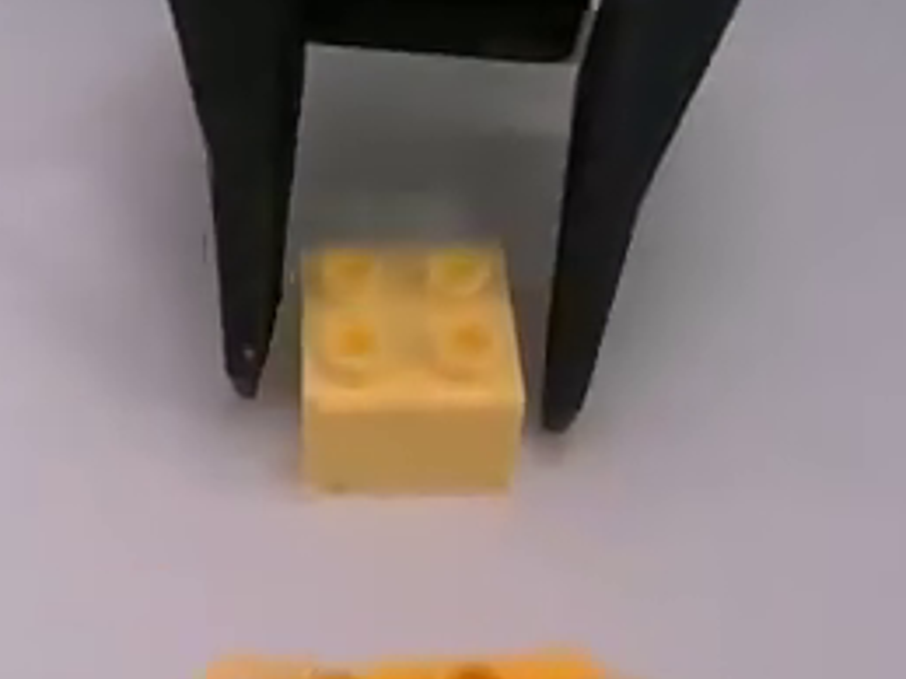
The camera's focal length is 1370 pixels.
* **the pale yellow block at pixel (x=414, y=400) distance from viewpoint (cm):** 19.8
* **the pale yellow block at pixel (x=414, y=400) width, estimated (cm):** 3.2
